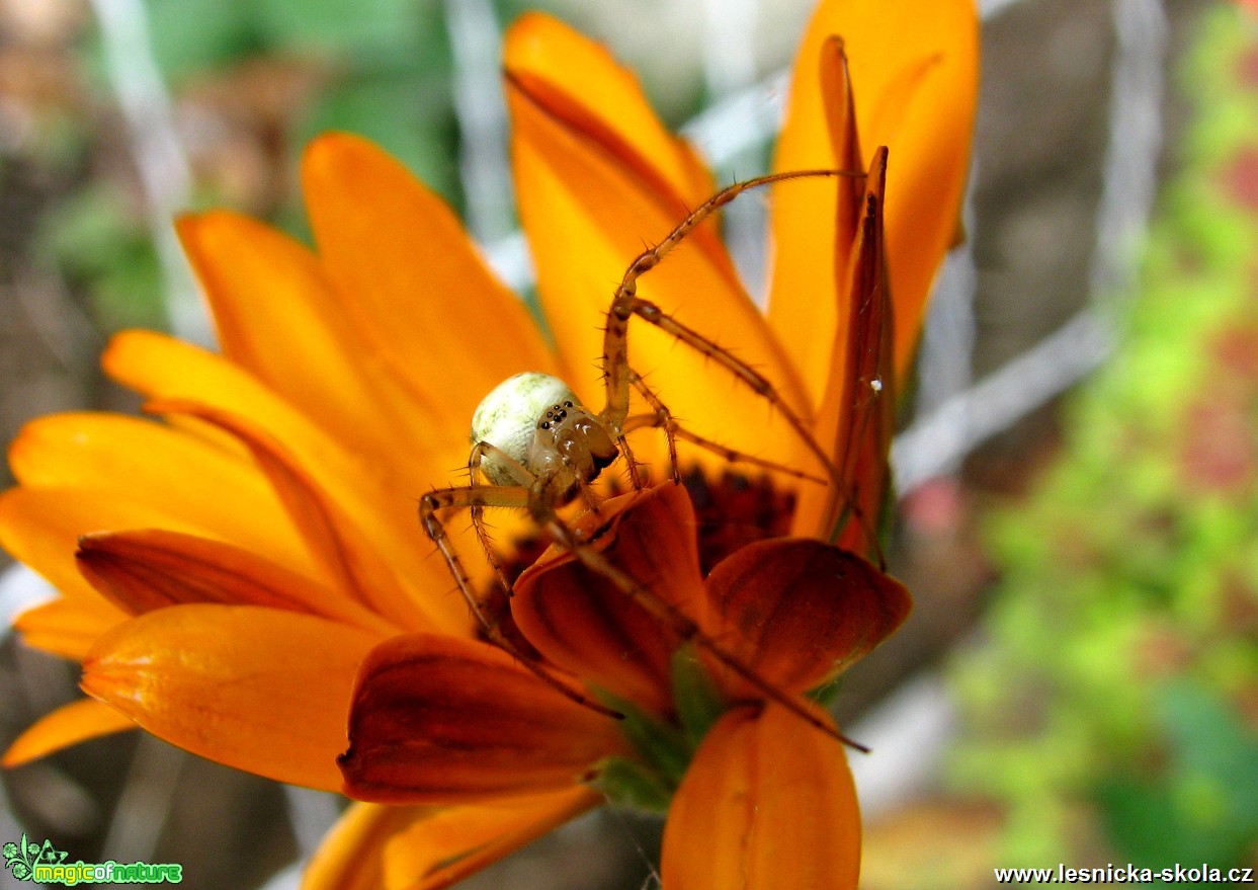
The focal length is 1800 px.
- depth reading for the dark red petal at (462,726) (centimeters): 8
- dist the curled orange petal at (857,393) to the dark red petal at (462,726) (centimeters): 2
- depth reading for the orange petal at (601,247) (centimeters): 10
- pixel (762,488) z distance from camera (centimeters): 11
